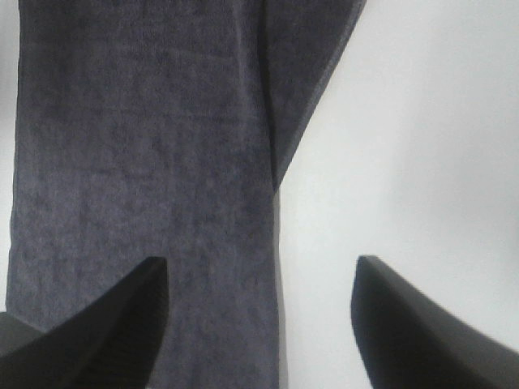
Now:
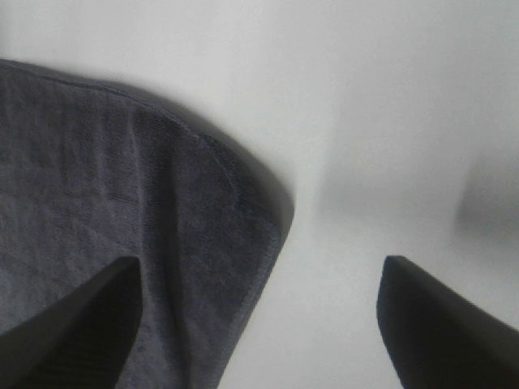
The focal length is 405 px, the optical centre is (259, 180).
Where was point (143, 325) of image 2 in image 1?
[226, 119]
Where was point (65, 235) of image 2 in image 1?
[141, 64]
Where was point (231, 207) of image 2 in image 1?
out of view
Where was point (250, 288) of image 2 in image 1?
[333, 53]
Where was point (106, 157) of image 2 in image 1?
out of view
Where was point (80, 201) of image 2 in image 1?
[162, 27]
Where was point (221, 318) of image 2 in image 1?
[306, 85]
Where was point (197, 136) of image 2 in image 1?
out of view
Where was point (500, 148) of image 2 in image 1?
out of view
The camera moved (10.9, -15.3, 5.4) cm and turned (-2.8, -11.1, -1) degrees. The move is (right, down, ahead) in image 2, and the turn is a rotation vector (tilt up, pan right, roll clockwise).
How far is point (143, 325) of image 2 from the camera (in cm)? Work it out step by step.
Match in image 1: (226, 119)
Lens distortion: small
Without the rotation = (226, 119) rotated by (2.8, 11.1, 1) degrees = (306, 98)
Parallax in y = 98 − 325 = -227 px
Pixels from centre = 98 − 180 = -82 px
Depth = (focal length × move down − pixels from centre × move ahead) ÷ parallax = (405 × (-15.3) − (-82) × 5.4) ÷ (-227) = (-6196.5 − (-442.8)) ÷ (-227) = -5753.7 ÷ (-227) = 25.3 cm
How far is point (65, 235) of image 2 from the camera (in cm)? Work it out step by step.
Match in image 1: (141, 64)
Lens distortion: small
Without the rotation = (141, 64) rotated by (2.8, 11.1, 1) degrees = (224, 45)
Parallax in y = 45 − 235 = -190 px
Pixels from centre = 45 − 180 = -135 px
Depth = (focal length × move down − pixels from centre × move ahead) ÷ parallax = (405 × (-15.3) − (-135) × 5.4) ÷ (-190) = (-6196.5 − (-729)) ÷ (-190) = -5467.5 ÷ (-190) = 28.8 cm
